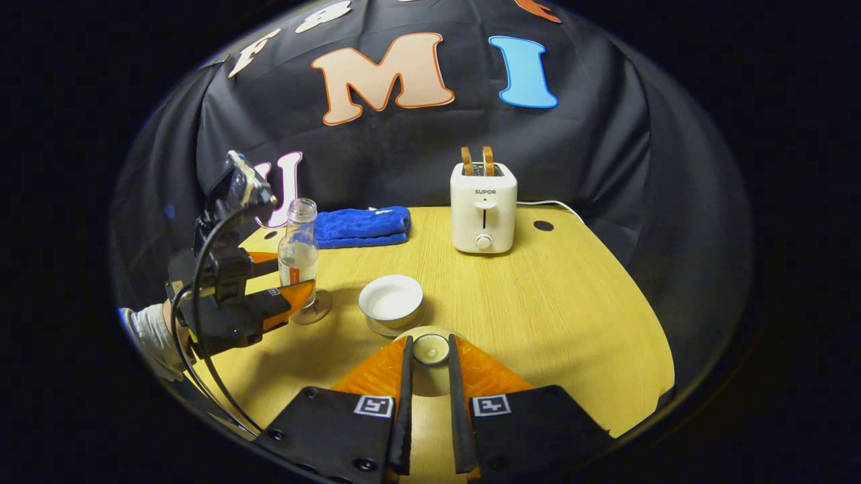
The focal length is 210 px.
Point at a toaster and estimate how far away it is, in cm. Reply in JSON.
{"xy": [482, 192], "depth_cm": 34.6}
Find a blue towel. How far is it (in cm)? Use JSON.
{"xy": [348, 227], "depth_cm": 56.0}
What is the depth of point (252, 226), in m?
0.639
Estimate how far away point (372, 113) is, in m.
0.492
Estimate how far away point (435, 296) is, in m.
0.340
